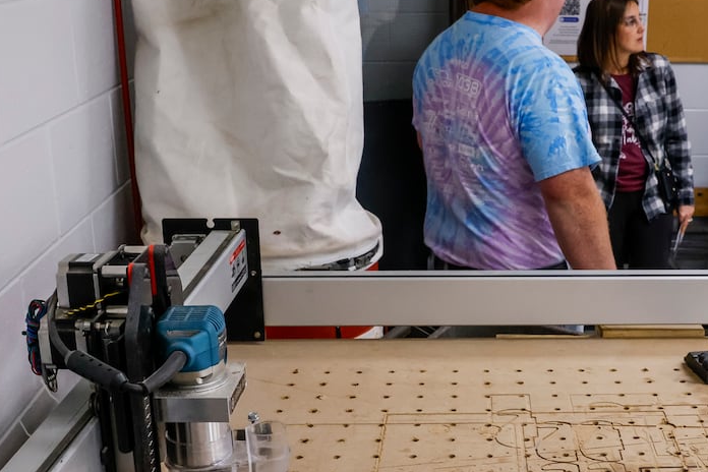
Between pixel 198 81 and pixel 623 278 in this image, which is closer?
pixel 623 278

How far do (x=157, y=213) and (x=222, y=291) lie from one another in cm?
54

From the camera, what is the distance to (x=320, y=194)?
1.92 meters

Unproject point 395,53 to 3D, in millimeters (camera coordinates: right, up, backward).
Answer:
(164, 683, -3948)

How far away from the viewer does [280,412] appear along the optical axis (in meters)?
1.44

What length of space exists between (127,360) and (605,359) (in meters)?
0.86

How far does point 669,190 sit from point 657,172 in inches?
3.6

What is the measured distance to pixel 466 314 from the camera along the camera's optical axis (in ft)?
5.39

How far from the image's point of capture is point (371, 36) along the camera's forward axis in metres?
3.93

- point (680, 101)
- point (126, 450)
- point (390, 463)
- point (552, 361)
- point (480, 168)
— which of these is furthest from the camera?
point (680, 101)

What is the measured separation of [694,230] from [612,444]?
2.79 meters

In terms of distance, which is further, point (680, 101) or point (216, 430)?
point (680, 101)

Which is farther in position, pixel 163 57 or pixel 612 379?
pixel 163 57

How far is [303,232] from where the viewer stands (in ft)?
6.33

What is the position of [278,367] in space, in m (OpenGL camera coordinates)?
(-0.11, -0.20, -1.61)

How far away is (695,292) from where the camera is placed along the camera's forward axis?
5.22 ft

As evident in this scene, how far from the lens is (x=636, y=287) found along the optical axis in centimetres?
159

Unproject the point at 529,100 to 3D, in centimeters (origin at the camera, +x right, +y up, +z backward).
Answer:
(36, 28, -209)

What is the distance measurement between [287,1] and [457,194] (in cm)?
67

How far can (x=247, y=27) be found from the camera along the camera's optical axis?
1.81 meters

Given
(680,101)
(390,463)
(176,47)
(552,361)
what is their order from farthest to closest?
1. (680,101)
2. (176,47)
3. (552,361)
4. (390,463)

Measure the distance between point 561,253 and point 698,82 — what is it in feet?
6.64

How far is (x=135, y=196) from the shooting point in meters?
2.03
